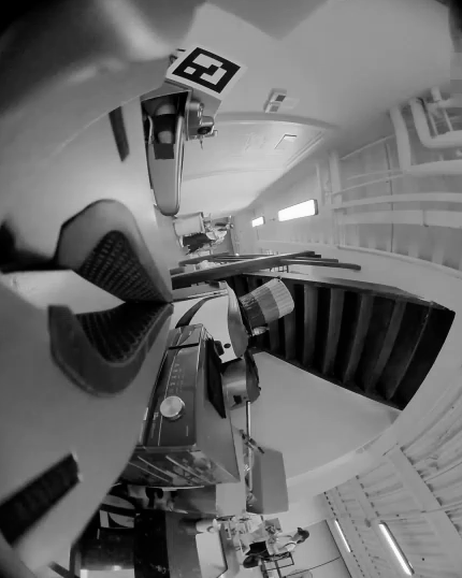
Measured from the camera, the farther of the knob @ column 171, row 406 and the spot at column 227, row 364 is the spot at column 227, row 364.
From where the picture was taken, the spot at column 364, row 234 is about 1.4m away.
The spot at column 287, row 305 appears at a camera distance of 1.3m.
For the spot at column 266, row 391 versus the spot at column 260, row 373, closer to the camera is the spot at column 266, row 391.
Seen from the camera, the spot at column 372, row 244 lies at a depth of 1.3m.
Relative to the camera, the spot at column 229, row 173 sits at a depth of 1.9m.
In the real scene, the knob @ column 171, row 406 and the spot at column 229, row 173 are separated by 2.4m, point to point.
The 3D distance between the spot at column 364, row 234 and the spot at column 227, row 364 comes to 2.0m.
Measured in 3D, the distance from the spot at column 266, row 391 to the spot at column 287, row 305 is 1.2m.
